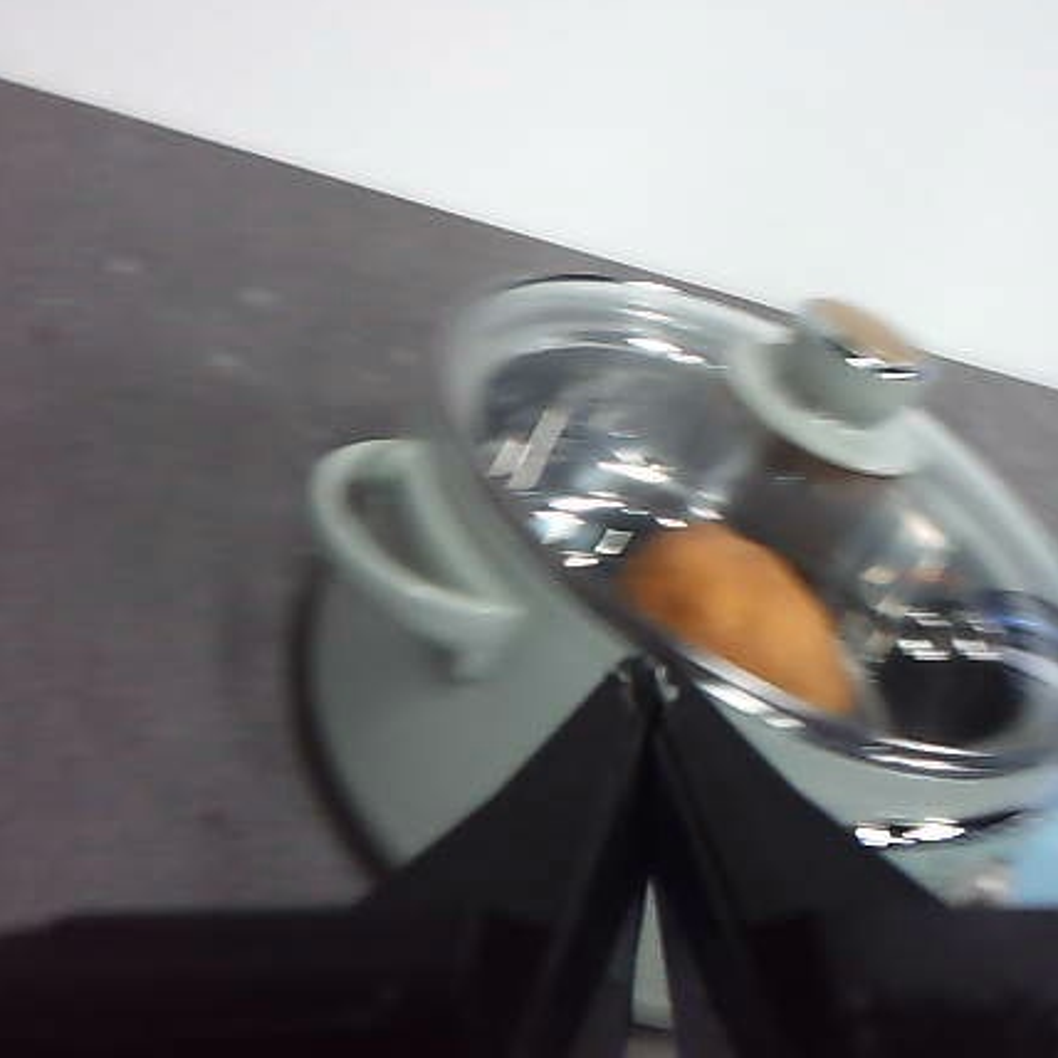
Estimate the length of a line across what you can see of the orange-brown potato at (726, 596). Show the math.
Physical span ≈ 8.1 cm
Endpoints: (634, 551), (849, 658)
Span in pixels = √((849 − 634)² + (658 − 551)²) = 240 px
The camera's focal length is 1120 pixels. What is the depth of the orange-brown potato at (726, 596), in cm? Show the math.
Distance from the camera = focal length × physical span / span in pixels = 1120 × 8.1 / 240 = 37.8 cm
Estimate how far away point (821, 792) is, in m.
0.272
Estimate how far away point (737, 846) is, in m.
0.087
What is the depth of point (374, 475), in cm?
31.3
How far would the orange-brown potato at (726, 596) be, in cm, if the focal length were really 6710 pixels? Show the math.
Distance from the camera = focal length × physical span / span in pixels = 6710 × 8.1 / 240 = 226.5 cm
